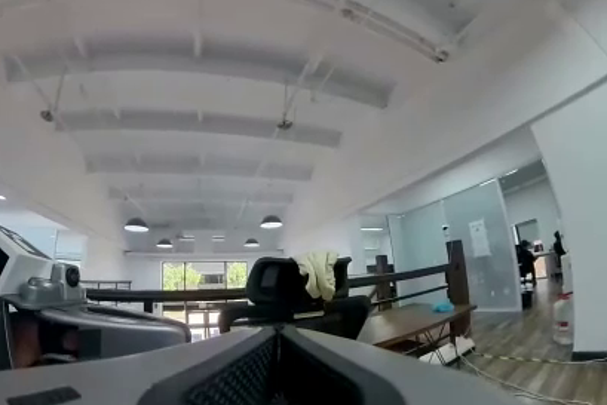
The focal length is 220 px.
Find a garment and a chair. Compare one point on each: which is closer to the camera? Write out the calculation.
Garment: pixel (319, 272), depth ≈ 52.4 cm
Chair: pixel (270, 284), depth ≈ 66.5 cm
Compare the depths: 52.4 < 66.5
Answer: garment
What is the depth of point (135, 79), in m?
2.57
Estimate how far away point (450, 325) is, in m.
2.11
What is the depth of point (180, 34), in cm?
206.9
